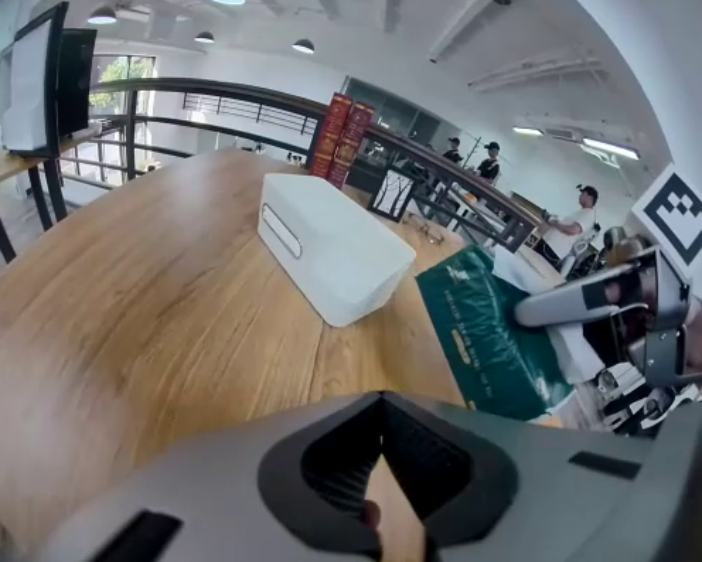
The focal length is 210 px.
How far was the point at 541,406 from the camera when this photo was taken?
111 mm

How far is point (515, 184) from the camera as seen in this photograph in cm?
413.1

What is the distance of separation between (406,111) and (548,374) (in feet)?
21.039

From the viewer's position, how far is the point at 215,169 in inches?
20.62

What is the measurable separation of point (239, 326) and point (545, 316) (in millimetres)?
299

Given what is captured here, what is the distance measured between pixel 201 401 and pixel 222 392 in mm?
21

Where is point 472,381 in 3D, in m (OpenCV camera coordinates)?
(0.103, 0.088, 0.156)

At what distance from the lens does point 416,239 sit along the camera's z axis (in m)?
0.607

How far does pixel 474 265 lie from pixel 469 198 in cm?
273.6

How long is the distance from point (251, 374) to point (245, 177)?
1.758 feet

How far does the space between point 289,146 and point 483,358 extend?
3.834ft

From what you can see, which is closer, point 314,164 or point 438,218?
point 314,164

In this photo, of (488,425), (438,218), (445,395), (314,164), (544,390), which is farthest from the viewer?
(438,218)

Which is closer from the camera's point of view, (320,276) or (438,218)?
(320,276)

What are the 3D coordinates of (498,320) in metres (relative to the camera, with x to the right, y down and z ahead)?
(0.117, 0.031, 0.143)

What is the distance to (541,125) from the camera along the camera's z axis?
3.086 metres

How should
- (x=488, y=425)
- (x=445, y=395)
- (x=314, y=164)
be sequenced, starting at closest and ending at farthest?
1. (x=488, y=425)
2. (x=445, y=395)
3. (x=314, y=164)

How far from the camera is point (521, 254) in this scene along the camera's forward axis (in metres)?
1.302

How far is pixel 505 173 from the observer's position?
4278 millimetres

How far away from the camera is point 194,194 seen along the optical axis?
398 millimetres

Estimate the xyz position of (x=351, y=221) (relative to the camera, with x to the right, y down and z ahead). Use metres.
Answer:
(0.000, -0.083, 0.294)

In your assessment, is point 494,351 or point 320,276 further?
point 320,276

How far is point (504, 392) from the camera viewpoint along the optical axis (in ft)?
0.439
